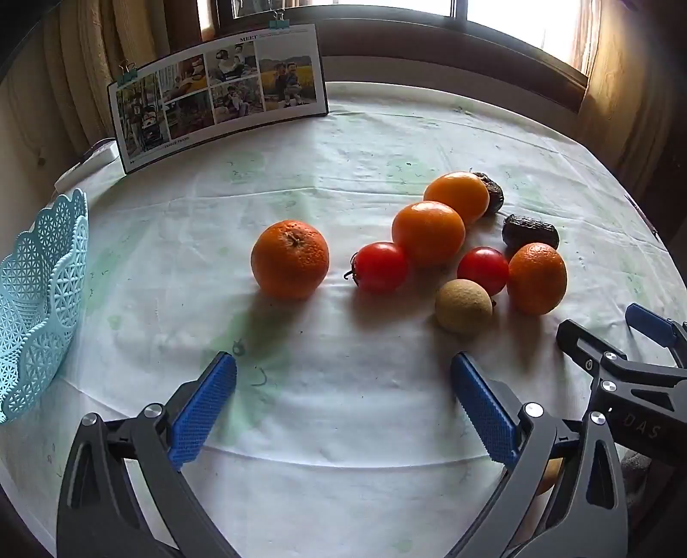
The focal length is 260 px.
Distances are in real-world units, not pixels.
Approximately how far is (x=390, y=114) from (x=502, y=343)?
31.2 cm

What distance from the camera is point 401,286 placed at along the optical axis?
138 millimetres

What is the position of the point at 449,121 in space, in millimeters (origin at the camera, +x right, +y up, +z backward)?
(150, 222, -296)

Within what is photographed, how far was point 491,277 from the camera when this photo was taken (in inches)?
4.64

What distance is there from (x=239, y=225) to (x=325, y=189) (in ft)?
0.226

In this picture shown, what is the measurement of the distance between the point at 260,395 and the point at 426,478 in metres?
0.080

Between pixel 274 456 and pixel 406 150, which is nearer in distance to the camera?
pixel 274 456

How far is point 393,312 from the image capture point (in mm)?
129

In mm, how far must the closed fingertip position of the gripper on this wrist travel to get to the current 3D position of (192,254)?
114

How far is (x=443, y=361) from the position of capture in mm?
113

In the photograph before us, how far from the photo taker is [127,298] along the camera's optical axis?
13.4cm

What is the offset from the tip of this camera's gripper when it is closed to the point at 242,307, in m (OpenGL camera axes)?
(-0.051, 0.021, 0.000)

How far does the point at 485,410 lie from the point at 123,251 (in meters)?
0.253

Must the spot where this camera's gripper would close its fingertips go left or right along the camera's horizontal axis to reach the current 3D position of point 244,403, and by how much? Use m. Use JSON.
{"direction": "left", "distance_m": 0.042}

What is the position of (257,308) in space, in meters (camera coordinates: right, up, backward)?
(-0.043, -0.014, -0.131)

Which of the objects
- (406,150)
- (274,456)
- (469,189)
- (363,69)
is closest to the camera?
(274,456)

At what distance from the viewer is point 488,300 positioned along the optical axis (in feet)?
0.355

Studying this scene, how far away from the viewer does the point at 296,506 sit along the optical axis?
0.250ft

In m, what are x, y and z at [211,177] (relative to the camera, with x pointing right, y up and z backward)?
(-0.123, 0.099, -0.214)

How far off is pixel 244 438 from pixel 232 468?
16 mm

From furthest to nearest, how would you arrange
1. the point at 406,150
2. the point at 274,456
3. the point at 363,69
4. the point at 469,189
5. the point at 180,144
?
the point at 363,69 > the point at 180,144 > the point at 406,150 > the point at 469,189 > the point at 274,456

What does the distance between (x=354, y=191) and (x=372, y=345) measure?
12.0 cm

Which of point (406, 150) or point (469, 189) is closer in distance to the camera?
point (469, 189)

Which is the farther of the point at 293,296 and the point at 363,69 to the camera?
the point at 363,69

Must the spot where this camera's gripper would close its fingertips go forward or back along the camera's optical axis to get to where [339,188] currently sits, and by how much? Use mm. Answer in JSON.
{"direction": "forward", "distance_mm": 61}

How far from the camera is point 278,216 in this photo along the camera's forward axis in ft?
0.569

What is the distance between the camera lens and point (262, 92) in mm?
260
